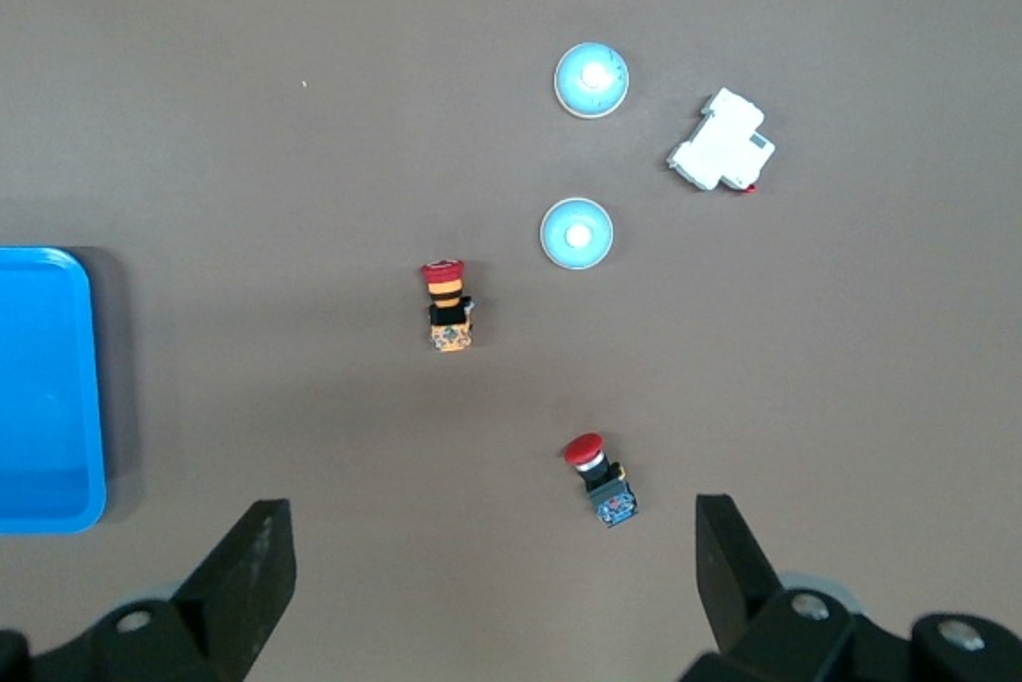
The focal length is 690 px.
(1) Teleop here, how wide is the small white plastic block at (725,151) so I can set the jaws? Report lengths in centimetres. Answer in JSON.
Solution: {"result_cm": 6.4}
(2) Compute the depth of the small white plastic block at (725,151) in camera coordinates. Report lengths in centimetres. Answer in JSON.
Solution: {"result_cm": 57.4}
